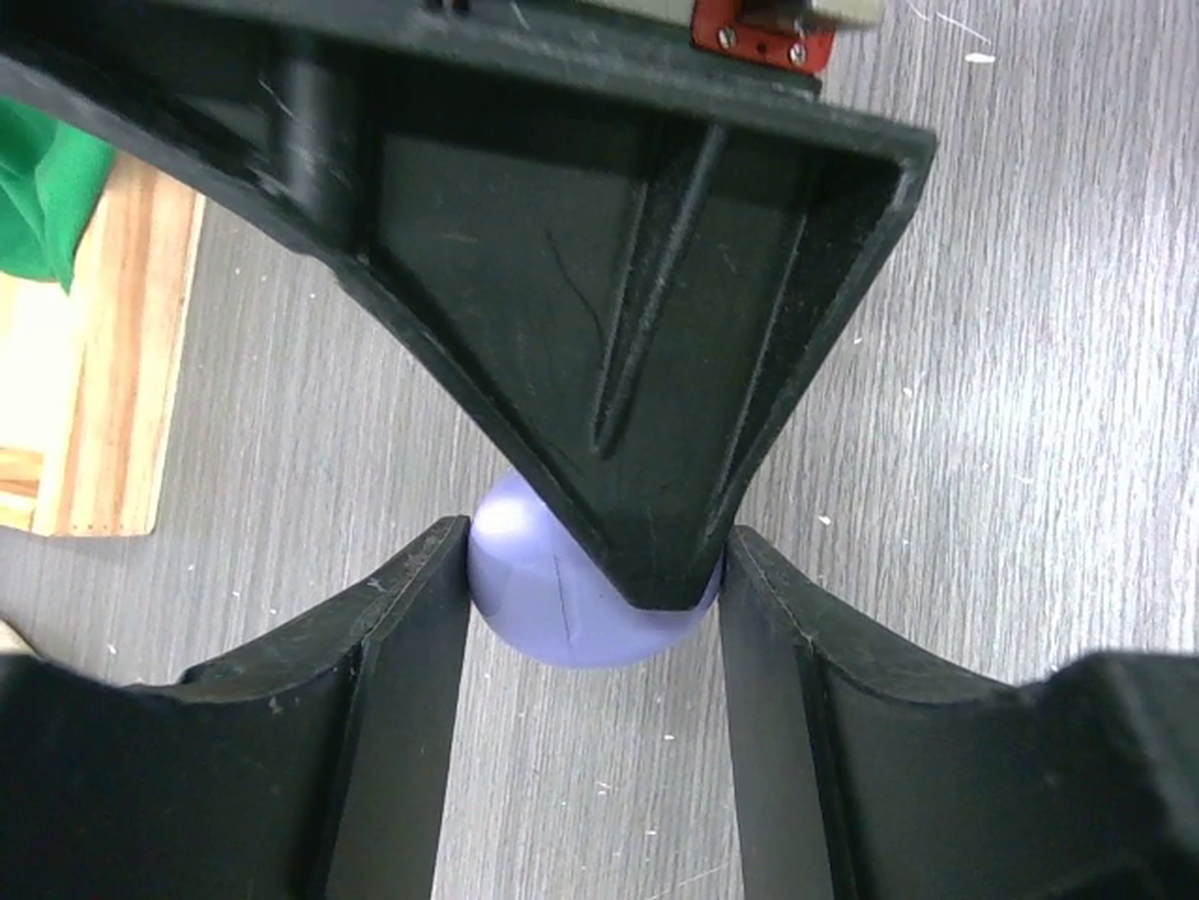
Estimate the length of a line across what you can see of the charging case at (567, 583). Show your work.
Real span ≈ 4.4 cm
Edges: (468, 540), (684, 635)
Apparent span = √((684 - 468)² + (635 - 540)²) = 236 px
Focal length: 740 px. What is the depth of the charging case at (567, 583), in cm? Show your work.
Distance from the camera = focal length · real span / apparent span = 740 · 4.4 / 236 = 13.8 cm
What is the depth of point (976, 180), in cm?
23.3
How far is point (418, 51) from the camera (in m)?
0.065
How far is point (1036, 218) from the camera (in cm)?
22.5
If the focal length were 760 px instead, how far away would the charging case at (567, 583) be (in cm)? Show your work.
Distance from the camera = focal length · real span / apparent span = 760 · 4.4 / 236 = 14.2 cm
